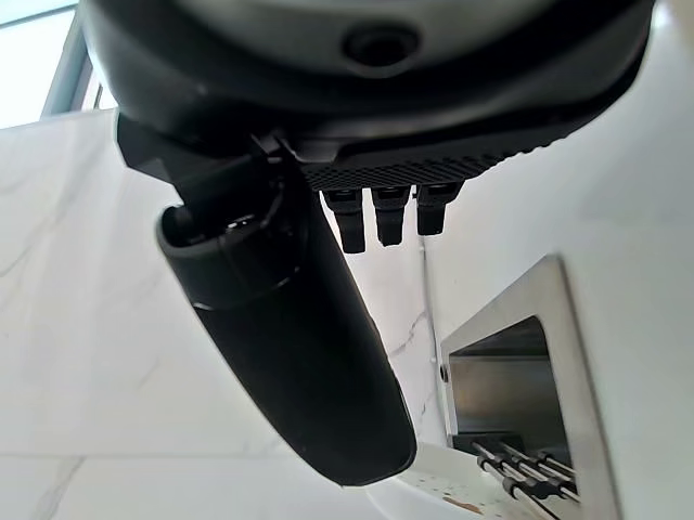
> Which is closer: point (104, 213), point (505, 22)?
point (505, 22)
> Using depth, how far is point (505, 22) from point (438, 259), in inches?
19.1
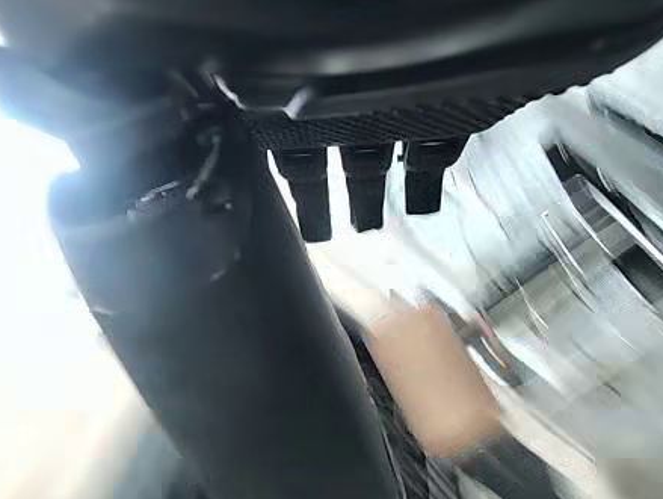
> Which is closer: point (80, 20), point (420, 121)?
point (80, 20)
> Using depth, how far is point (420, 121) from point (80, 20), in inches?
2.0
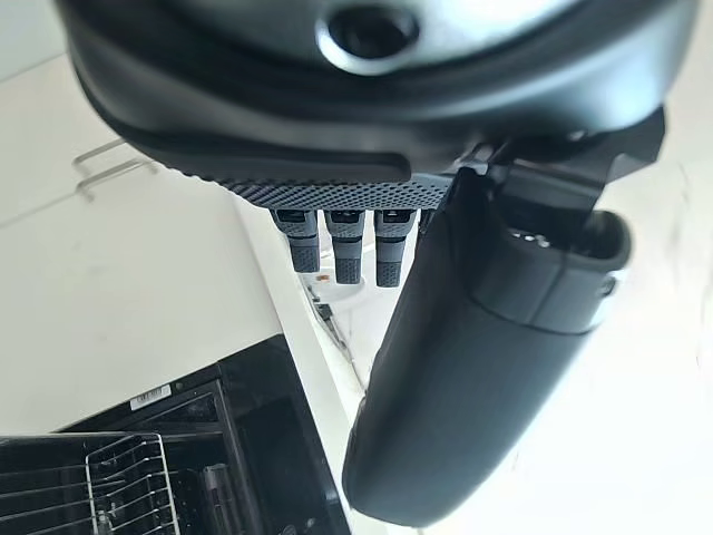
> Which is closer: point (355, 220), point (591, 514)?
point (355, 220)
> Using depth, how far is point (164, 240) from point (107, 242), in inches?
3.8
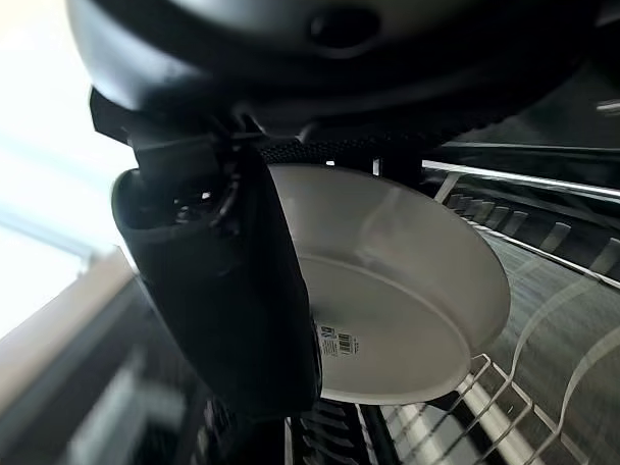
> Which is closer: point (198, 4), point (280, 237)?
point (198, 4)
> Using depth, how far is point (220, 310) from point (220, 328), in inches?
0.2
